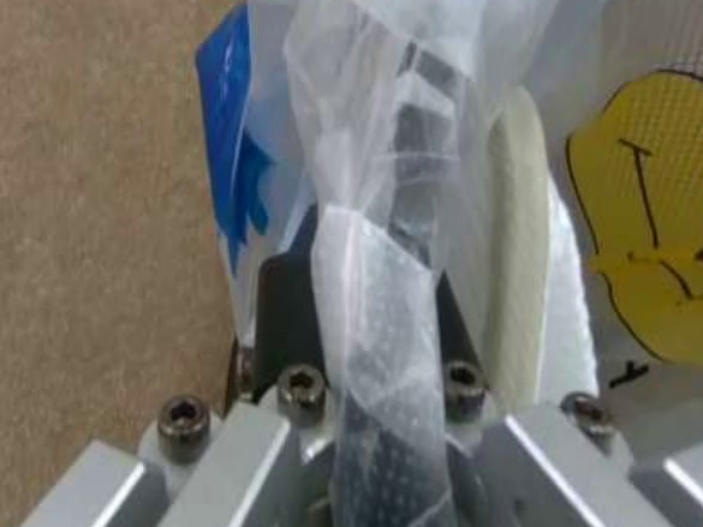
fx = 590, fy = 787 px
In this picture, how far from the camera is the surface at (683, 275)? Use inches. 9.4 inches.
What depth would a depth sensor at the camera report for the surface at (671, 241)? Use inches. 9.4 inches.
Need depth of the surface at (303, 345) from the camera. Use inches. 4.3 inches.
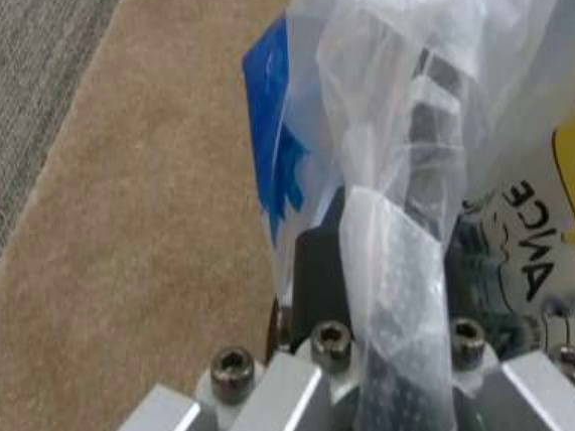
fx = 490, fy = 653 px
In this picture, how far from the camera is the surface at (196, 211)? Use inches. 18.4 inches.
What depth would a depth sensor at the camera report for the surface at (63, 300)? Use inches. 16.5 inches.
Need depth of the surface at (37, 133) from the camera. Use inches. 18.7 inches.
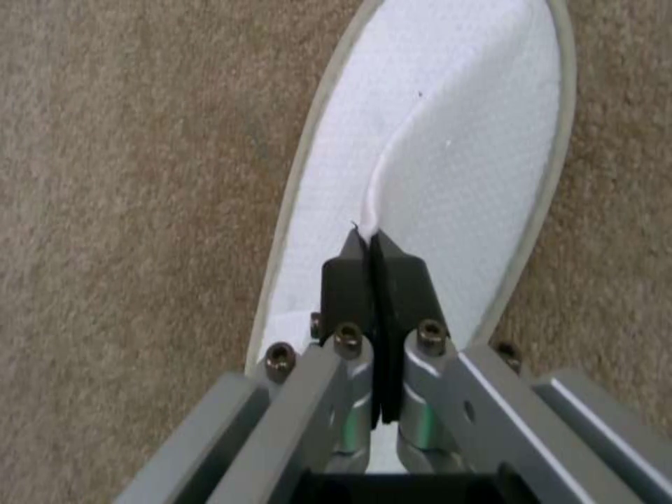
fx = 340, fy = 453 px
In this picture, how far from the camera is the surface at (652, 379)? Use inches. 5.2 inches.
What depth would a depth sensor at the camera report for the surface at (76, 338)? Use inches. 7.3 inches.
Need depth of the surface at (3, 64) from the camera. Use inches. 8.0 inches.
